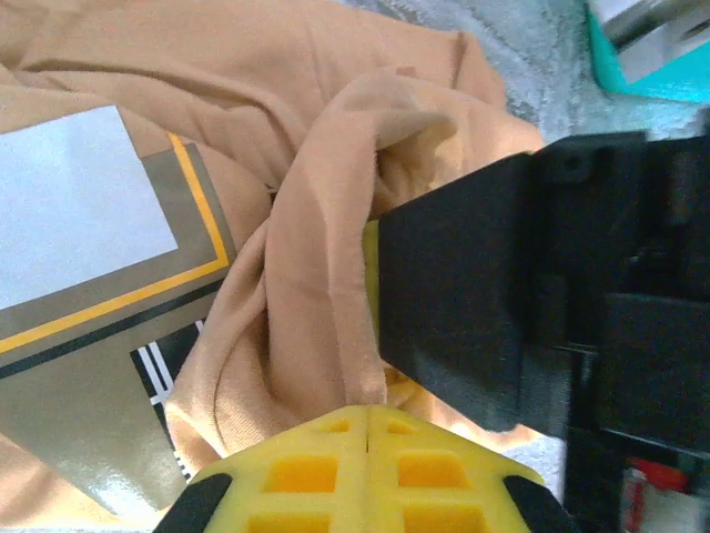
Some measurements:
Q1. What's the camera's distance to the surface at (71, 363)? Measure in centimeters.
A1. 11.2 centimetres

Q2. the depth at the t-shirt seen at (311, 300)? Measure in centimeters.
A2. 10.6 centimetres

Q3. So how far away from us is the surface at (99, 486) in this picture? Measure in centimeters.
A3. 12.4 centimetres

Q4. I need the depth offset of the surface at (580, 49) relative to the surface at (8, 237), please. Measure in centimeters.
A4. 20.6 centimetres

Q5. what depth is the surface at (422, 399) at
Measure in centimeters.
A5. 11.3 centimetres

